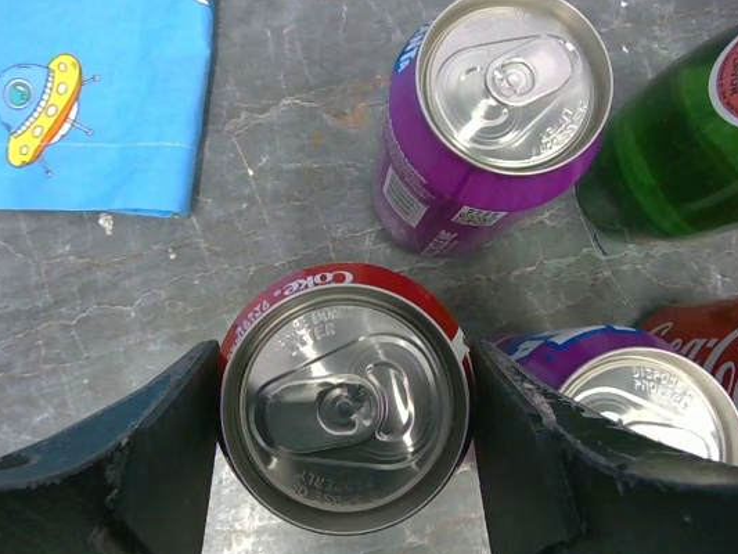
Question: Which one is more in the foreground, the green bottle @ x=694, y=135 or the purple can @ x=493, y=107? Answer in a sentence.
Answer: Of the purple can @ x=493, y=107 and the green bottle @ x=694, y=135, the one nearer the lens is the purple can.

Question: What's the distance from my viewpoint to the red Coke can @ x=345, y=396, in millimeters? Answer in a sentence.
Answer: Looking through the camera, the red Coke can @ x=345, y=396 is about 117 millimeters away.

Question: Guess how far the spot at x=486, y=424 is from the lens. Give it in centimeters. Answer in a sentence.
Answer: The z-distance from the camera to the spot at x=486, y=424 is 12.2 centimeters.

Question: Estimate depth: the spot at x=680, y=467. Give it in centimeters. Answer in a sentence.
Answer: The camera is separated from the spot at x=680, y=467 by 6.8 centimeters.

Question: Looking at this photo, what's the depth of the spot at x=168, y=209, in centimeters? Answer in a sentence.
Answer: From where the picture was taken, the spot at x=168, y=209 is about 23.5 centimeters away.

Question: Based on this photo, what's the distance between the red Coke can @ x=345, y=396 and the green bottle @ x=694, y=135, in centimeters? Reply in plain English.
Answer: Straight-line distance, the red Coke can @ x=345, y=396 to the green bottle @ x=694, y=135: 14.3 centimeters.

